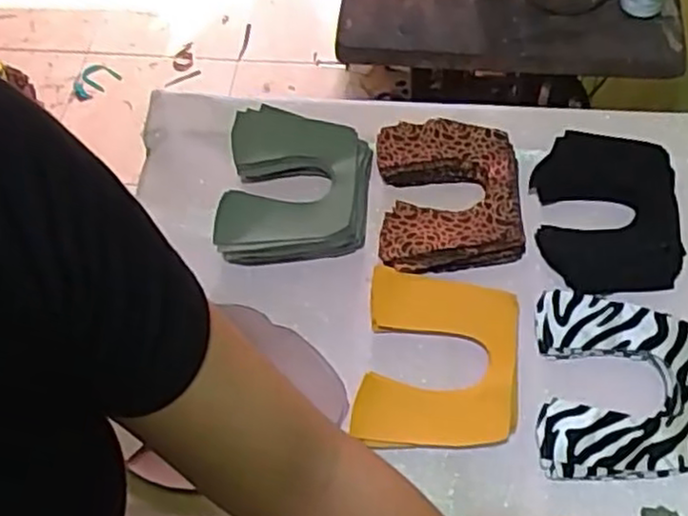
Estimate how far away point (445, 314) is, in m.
0.595
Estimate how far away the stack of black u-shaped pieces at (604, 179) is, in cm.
67.4
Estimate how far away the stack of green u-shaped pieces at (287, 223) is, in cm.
69.8
